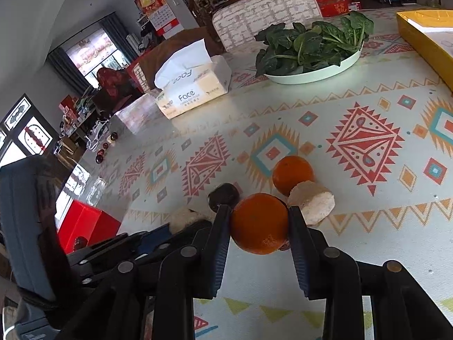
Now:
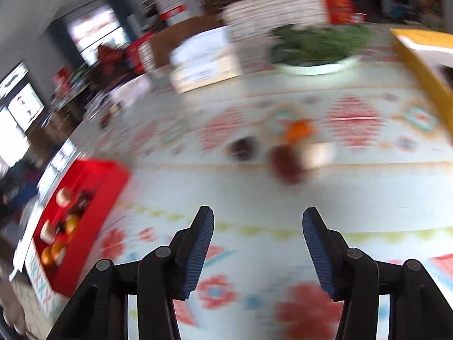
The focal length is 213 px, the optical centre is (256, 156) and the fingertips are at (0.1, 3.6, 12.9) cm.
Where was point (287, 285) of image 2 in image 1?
out of view
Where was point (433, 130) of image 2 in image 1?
out of view
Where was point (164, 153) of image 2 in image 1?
[149, 198]
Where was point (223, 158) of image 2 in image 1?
[208, 207]
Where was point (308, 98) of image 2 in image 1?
[306, 115]
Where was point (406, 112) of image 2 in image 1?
[429, 121]
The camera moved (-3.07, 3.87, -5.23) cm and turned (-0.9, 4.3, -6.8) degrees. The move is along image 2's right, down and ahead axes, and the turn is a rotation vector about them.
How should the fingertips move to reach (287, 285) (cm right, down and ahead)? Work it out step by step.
Match in image 1: out of view, so can't triangulate
Depth by eye ~ 14.0 cm
Right of the camera ~ 2.3 cm
Down from the camera ~ 9.9 cm
From the fingertips = (right, down, depth) - fingertips = (2.3, 9.9, 14.0) - (0.1, 3.6, 12.9) = (2.2, 6.3, 1.1) cm
Between the fingers? no
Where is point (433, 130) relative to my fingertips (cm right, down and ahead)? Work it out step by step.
Match in image 1: out of view, so can't triangulate
Depth by eye ~ 18.4 cm
Right of the camera ~ 20.7 cm
Down from the camera ~ -3.0 cm
From the fingertips = (right, down, depth) - fingertips = (20.7, -3.0, 18.4) - (0.1, 3.6, 12.9) = (20.6, -6.6, 5.5) cm
Between the fingers? no
